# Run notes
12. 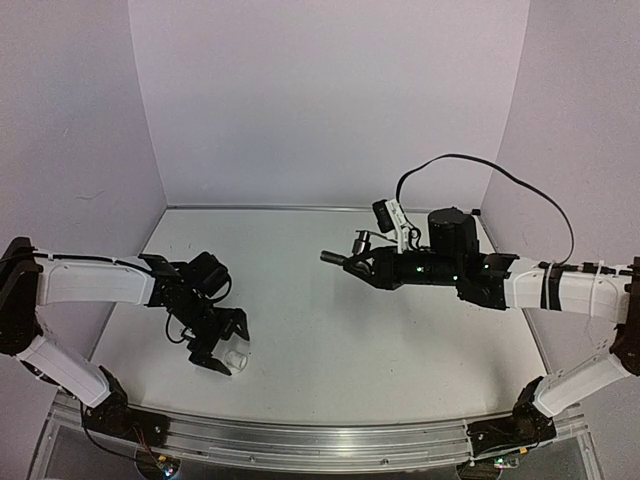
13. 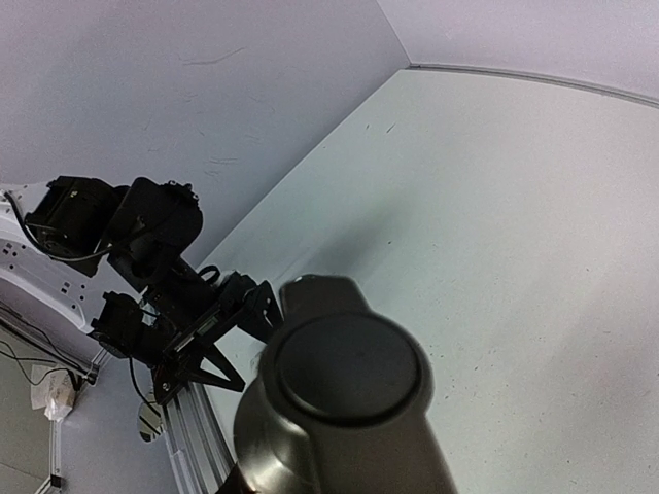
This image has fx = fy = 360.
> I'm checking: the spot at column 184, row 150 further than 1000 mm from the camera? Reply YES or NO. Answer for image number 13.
NO.
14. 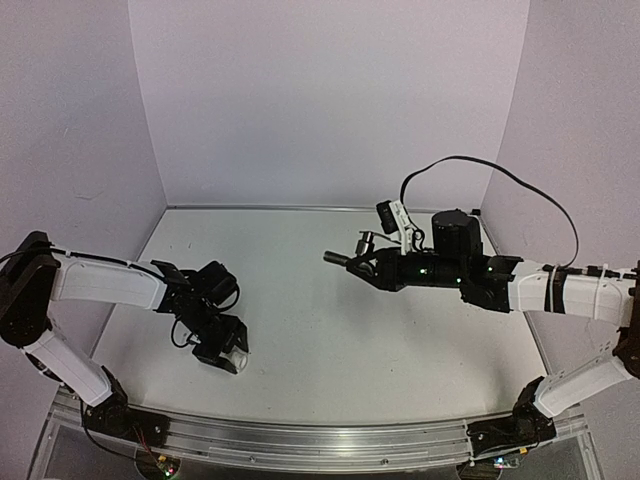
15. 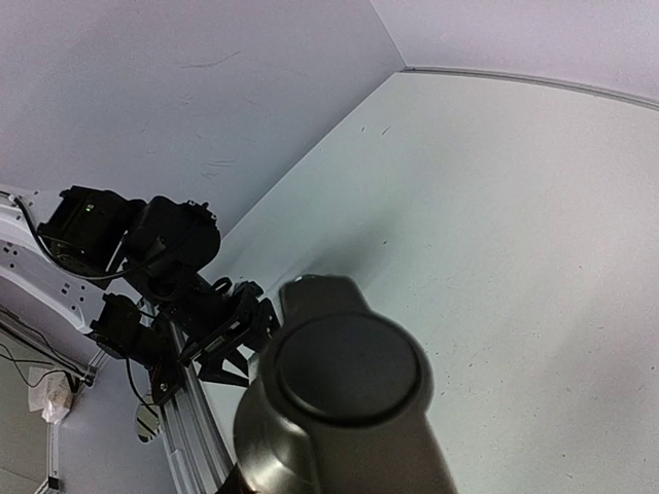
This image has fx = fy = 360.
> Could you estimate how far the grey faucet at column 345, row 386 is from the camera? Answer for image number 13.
Around 53 mm.
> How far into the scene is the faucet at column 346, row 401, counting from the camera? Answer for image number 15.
Around 49 mm.
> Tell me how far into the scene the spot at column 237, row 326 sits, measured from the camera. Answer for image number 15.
Around 326 mm.
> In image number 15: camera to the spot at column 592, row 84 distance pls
Around 406 mm.
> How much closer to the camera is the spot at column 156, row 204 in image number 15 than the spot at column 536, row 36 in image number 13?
174 mm.
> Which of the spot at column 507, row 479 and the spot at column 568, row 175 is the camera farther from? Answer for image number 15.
The spot at column 568, row 175.
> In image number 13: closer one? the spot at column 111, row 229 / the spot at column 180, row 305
The spot at column 111, row 229.
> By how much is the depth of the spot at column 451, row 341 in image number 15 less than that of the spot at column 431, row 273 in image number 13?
59 mm.
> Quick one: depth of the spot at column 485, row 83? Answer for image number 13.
Around 529 mm.
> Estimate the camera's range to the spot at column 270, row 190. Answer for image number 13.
Around 731 mm.
